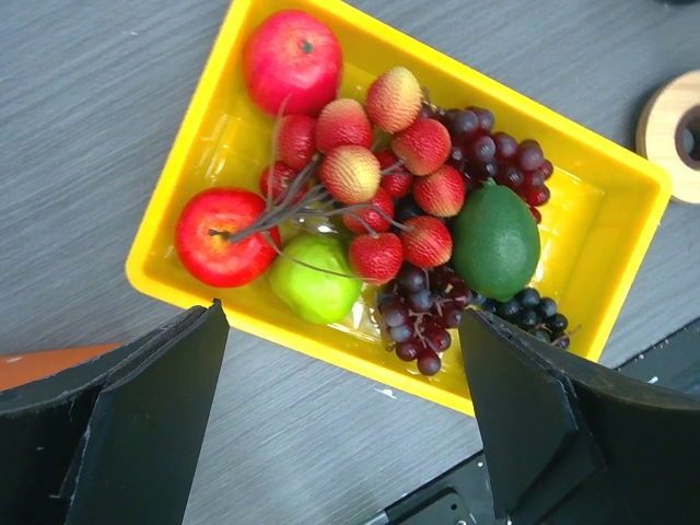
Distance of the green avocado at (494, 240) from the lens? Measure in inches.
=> 11.8in.
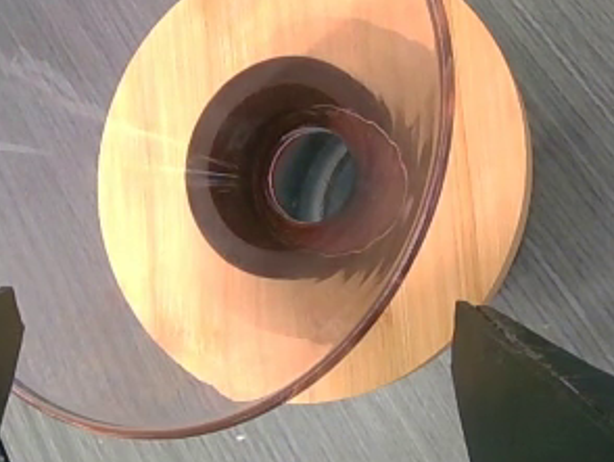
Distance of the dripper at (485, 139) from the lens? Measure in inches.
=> 7.7in.
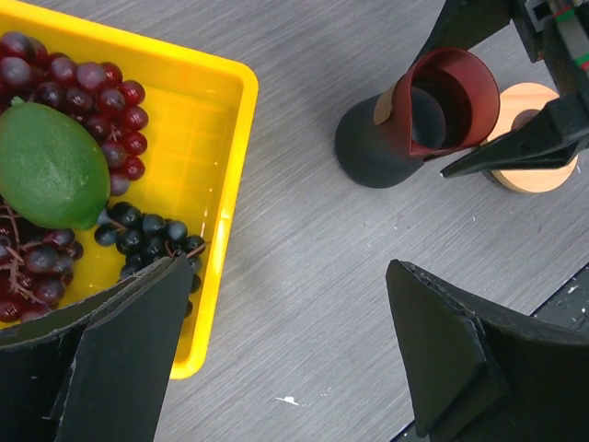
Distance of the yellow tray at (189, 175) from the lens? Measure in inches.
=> 13.0in.
